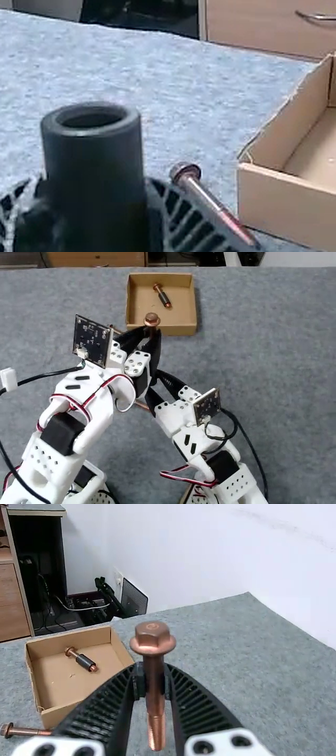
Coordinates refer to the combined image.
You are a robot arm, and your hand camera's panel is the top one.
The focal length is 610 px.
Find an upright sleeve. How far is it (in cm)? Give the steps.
Pixel: (94, 177)
Edge pixels: (49, 206), (147, 199)
Apparent size = √((147 - 49)² + (206 - 199)²) = 98 px
Physical size ≈ 1.9 cm
Depth = focal length · physical size / apparent size = 610 · 1.9 / 98 = 11.8 cm
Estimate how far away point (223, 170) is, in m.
0.365
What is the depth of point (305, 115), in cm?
38.6
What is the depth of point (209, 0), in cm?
123.7
